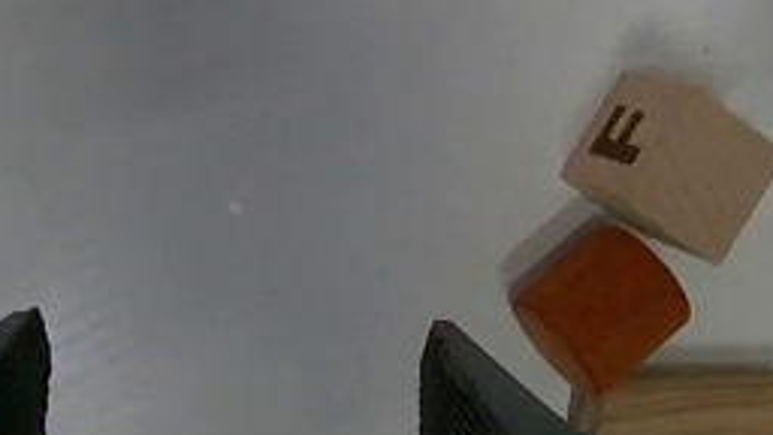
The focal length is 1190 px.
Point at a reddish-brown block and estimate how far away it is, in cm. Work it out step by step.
Position in the image: (602, 303)
Opposite edges: (547, 355), (657, 257)
Span in the image = sqrt((657 - 547)^2 + (355 - 257)^2) = 147 px
Real span ≈ 3.3 cm
Distance from the camera = focal length * real span / span in the image = 1190 * 3.3 / 147 = 26.7 cm
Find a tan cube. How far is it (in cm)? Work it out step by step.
Position in the image: (671, 158)
Opposite edges: (602, 116), (754, 209)
Span in the image = sqrt((754 - 602)^2 + (209 - 116)^2) = 178 px
Real span ≈ 3.9 cm
Distance from the camera = focal length * real span / span in the image = 1190 * 3.9 / 178 = 26.1 cm
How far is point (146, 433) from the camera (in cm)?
26.5
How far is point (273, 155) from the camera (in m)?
0.259
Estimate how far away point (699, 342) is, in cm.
30.2
